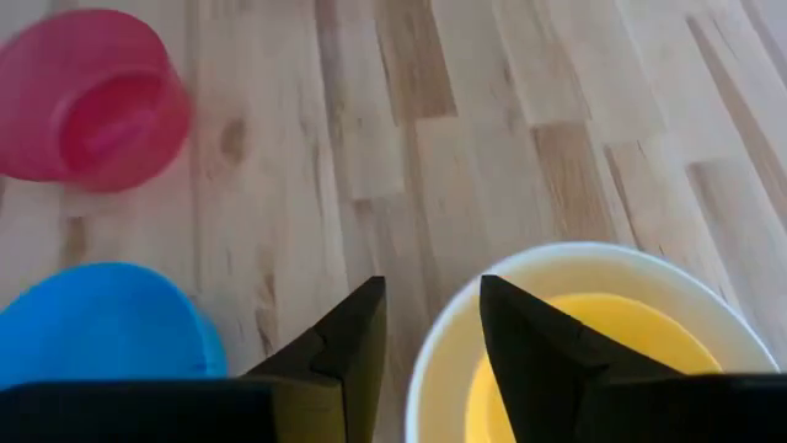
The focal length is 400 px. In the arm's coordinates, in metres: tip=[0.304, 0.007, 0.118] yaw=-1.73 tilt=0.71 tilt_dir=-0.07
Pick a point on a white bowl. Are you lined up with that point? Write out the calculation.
White bowl: pixel (431, 339)
Spot straight below the gripper: (438, 321)
Gap right in the picture ~ -0.004 m
Gap up in the picture ~ -0.008 m
Picture right, in the arm's axes = (cos(yaw), sin(yaw)) = (cos(-1.73), sin(-1.73)) = (-0.159, -0.987)
Picture up, in the arm's axes = (-sin(yaw), cos(yaw)) = (0.987, -0.159)
Move = gap right * picture right + gap up * picture up = -0.004 * (-0.159, -0.987) + (-0.008) * (0.987, -0.159) = (-0.007, 0.005) m
Target = tip + move = (0.304, 0.007) + (-0.007, 0.005) = (0.297, 0.012) m
Length of the move = sqrt((-0.007)**2 + 0.005**2) = 0.009 m
Lined up (within 0.02 m)? 0.009 < 0.02, so yes
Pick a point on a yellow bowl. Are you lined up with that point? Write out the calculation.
Yellow bowl: pixel (627, 323)
Spot straight below the gripper: (438, 321)
Gap right in the picture ~ 0.090 m
Gap up in the picture ~ 0.001 m
Picture right, in the arm's axes = (cos(yaw), sin(yaw)) = (cos(-1.73), sin(-1.73)) = (-0.159, -0.987)
Picture up, in the arm's axes = (-sin(yaw), cos(yaw)) = (0.987, -0.159)
Move = gap right * picture right + gap up * picture up = 0.090 * (-0.159, -0.987) + 0.001 * (0.987, -0.159) = (-0.013, -0.089) m
Target = tip + move = (0.304, 0.007) + (-0.013, -0.089) = (0.291, -0.082) m
Length of the move = sqrt((-0.013)**2 + (-0.089)**2) = 0.090 m
Lined up (within 0.02 m)? 0.090 >= 0.02, so no
